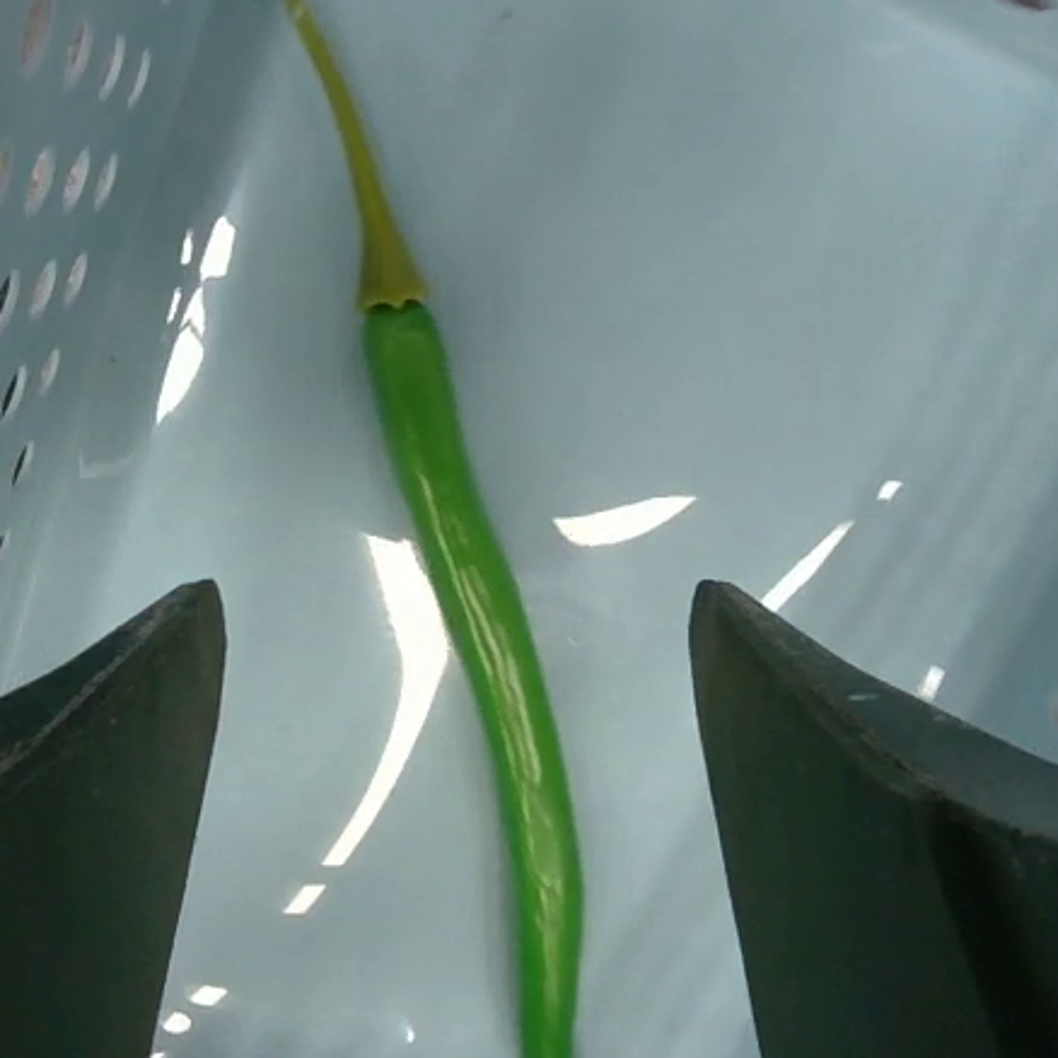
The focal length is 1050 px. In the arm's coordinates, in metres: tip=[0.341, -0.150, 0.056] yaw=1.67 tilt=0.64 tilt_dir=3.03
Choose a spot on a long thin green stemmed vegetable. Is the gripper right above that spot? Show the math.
Long thin green stemmed vegetable: pixel (399, 334)
Where the gripper would land: (427, 539)
Gap right in the picture ≈ -0.004 m
Gap up in the picture ≈ 0.036 m
Picture right, in the arm's axes = (cos(yaw), sin(yaw)) = (cos(1.67), sin(1.67)) = (-0.099, 0.995)
Picture up, in the arm's axes = (-sin(yaw), cos(yaw)) = (-0.995, -0.099)
Move = gap right · picture right + gap up · picture up = -0.004 · (-0.099, 0.995) + 0.036 · (-0.995, -0.099) = (-0.035, -0.008) m
Goal = tip + move = (0.341, -0.150) + (-0.035, -0.008) = (0.306, -0.158) m
Distance to move = √((-0.035)² + (-0.008)²) = 0.036 m
Lined up (within 0.02 m)? 0.036 ≥ 0.02, so no
